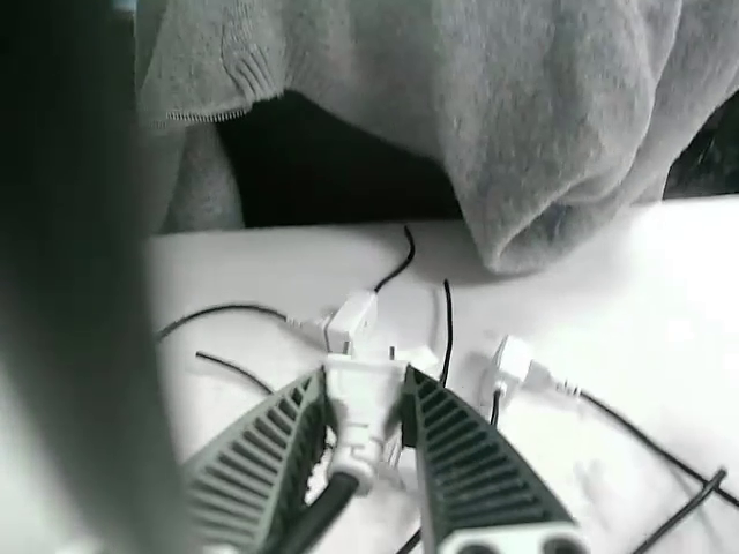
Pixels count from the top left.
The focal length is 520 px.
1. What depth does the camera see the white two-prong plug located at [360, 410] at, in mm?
118 millimetres.
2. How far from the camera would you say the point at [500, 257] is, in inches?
15.3 inches.
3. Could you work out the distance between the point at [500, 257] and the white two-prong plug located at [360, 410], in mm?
294 millimetres.
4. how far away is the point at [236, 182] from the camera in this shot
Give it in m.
0.475 metres.
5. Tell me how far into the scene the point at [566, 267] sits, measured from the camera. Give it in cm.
40.6 centimetres.
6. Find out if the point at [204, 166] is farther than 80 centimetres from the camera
No.
